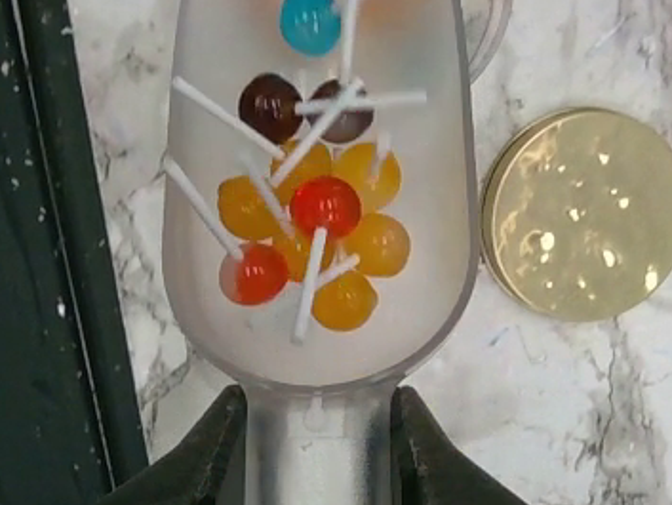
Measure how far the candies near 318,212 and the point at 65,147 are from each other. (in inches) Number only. 7.0
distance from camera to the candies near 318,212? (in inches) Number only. 5.1
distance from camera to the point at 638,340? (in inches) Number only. 12.3
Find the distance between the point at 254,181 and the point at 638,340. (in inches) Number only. 9.3
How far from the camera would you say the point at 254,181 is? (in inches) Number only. 5.2
